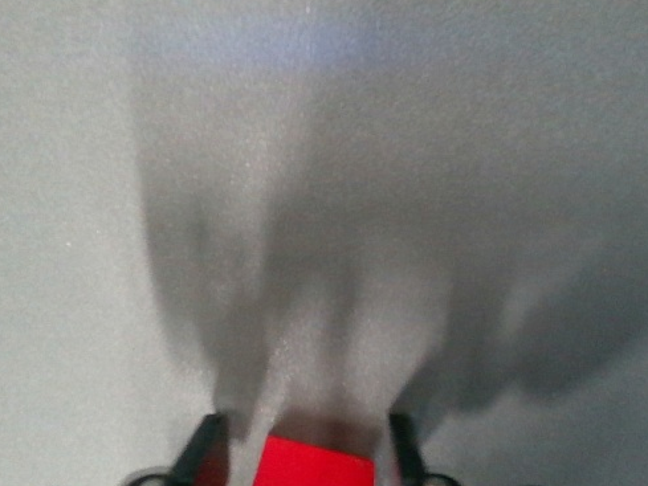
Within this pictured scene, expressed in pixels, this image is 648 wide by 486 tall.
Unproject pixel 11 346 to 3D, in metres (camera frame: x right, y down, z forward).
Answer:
(-0.092, 0.030, 0.149)

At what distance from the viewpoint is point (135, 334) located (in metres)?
0.144

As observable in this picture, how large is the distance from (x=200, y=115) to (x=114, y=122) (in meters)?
0.021

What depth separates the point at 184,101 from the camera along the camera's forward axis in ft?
0.395

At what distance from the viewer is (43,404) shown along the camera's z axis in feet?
0.510

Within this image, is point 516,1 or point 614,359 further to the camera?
point 614,359

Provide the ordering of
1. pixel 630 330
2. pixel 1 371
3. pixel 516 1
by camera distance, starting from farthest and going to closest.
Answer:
pixel 1 371, pixel 630 330, pixel 516 1

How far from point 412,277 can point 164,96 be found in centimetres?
7.4

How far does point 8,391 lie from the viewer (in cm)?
15.5

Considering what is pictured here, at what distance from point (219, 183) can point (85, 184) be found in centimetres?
3.4

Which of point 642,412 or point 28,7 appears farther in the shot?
point 642,412

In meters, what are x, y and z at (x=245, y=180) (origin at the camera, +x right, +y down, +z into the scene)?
(-0.019, -0.015, 0.126)

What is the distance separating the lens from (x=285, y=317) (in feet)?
0.453

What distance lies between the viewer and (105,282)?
13.9 centimetres

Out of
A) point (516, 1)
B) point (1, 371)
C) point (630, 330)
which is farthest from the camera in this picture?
point (1, 371)

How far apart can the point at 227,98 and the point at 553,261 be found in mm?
88

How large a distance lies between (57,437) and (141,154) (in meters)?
0.099

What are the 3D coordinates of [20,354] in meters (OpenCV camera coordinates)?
(-0.089, 0.033, 0.150)

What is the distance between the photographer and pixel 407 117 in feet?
0.386

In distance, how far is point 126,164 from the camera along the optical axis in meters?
0.127

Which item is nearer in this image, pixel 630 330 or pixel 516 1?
pixel 516 1

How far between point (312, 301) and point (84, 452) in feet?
0.307

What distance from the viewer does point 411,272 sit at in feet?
0.429
